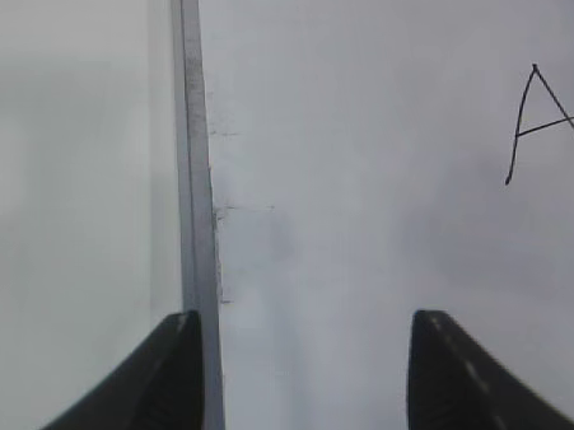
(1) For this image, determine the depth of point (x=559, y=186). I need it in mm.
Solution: 360 mm
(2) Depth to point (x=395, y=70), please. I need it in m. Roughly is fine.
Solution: 0.38 m
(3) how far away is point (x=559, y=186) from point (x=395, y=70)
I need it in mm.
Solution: 118 mm
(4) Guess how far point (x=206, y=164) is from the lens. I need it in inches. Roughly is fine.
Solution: 13 in
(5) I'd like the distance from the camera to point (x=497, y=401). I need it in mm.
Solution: 86 mm
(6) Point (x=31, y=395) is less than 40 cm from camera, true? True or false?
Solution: true
